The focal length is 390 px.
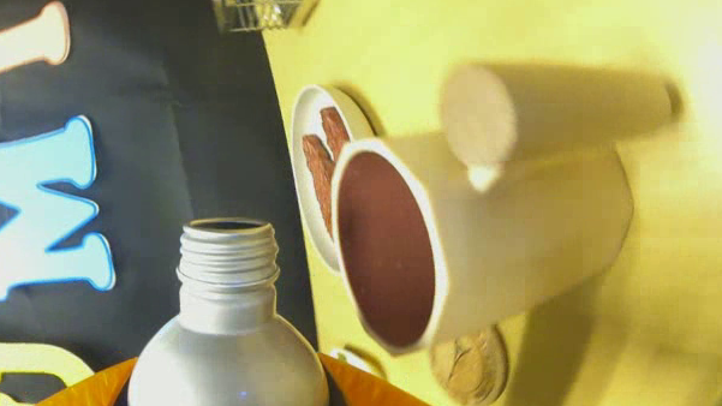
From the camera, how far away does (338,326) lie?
505 millimetres

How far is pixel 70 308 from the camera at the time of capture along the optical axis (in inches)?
20.67

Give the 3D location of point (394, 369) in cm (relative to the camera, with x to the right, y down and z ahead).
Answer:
(4.4, 18.4, 35.9)

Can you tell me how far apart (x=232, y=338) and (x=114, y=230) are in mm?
593

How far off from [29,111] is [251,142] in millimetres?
430

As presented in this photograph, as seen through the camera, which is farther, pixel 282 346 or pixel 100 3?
pixel 100 3

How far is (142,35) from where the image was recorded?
58.7 cm

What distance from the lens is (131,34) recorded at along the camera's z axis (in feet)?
1.901

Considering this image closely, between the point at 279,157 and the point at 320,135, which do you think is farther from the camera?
the point at 279,157

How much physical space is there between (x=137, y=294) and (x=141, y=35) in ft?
1.809

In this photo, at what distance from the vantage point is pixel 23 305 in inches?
19.33

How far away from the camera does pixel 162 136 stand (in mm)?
595

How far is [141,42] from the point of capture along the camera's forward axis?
1.922ft

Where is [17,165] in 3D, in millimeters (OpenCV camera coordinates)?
(-593, -82, 497)

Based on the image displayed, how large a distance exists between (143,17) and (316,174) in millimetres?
527

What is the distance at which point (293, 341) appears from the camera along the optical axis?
111 mm

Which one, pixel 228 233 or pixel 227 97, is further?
pixel 227 97

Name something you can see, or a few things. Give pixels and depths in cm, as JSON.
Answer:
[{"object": "bottle", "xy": [228, 358], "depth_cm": 9.3}]
